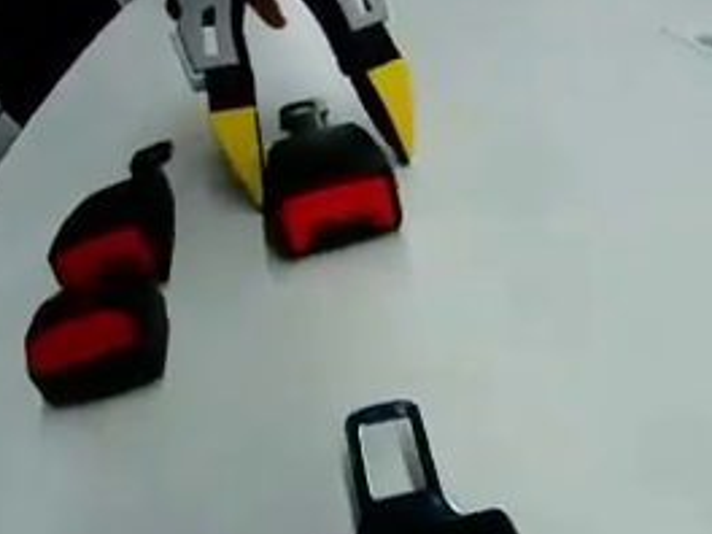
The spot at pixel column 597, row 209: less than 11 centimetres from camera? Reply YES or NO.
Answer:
NO
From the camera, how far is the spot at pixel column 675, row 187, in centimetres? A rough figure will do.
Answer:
I'd estimate 23 centimetres.
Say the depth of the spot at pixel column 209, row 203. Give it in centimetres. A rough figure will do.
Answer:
Roughly 28 centimetres from the viewpoint.
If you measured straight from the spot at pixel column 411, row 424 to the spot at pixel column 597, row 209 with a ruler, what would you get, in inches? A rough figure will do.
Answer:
It comes to 5 inches.
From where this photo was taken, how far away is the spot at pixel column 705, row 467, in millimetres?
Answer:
The camera is 128 millimetres from the spot at pixel column 705, row 467.
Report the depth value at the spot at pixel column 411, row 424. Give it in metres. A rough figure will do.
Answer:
Estimated at 0.15 metres.
